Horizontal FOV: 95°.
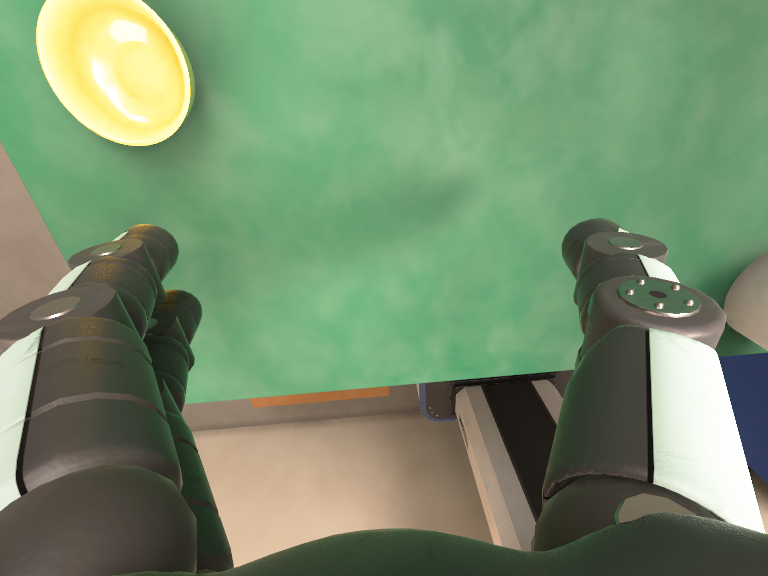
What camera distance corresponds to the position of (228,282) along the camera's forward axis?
263 millimetres

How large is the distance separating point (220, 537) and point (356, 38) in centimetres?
22.6

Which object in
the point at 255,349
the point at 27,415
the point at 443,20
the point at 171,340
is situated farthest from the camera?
the point at 255,349

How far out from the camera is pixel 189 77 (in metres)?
0.176

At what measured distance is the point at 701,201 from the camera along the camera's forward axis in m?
0.251

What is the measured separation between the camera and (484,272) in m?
0.269

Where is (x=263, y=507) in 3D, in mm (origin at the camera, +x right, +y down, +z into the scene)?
(-385, 702, 1138)

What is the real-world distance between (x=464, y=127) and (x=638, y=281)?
162 mm

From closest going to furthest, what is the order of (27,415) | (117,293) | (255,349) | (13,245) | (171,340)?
(27,415), (117,293), (171,340), (255,349), (13,245)

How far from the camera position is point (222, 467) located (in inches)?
50.18

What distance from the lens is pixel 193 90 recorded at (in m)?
0.186

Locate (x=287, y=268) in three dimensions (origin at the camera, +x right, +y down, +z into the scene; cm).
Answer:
(-7.0, -1.4, 26.0)

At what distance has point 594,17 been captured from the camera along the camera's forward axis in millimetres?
197

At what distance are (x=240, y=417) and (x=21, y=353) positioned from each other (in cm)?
150.9

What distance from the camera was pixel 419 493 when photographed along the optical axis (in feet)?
3.748

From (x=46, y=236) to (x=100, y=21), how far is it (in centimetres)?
118.5

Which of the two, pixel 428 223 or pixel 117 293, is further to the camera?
pixel 428 223

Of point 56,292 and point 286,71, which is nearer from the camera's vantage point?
point 56,292

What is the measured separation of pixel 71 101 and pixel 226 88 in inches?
2.93

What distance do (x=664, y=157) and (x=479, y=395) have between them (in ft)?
2.742

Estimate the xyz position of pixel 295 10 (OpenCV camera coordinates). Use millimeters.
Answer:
(-47, -147, 189)

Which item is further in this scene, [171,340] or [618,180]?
[618,180]

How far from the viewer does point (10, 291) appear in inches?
43.27
